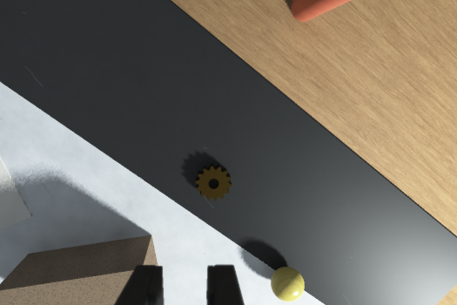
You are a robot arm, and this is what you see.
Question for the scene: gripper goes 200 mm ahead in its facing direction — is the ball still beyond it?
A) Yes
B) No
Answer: A)
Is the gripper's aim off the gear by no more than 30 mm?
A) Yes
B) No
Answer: B)
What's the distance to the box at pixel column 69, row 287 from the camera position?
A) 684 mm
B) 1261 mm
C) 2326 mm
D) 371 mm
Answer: D)
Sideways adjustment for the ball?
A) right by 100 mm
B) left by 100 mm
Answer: A)
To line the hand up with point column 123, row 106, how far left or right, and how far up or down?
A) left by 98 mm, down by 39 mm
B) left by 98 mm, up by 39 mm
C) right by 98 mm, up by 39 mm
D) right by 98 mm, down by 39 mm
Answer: B)
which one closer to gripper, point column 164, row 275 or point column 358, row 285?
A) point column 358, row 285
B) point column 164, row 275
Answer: B)
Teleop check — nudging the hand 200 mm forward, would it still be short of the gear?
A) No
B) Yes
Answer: B)
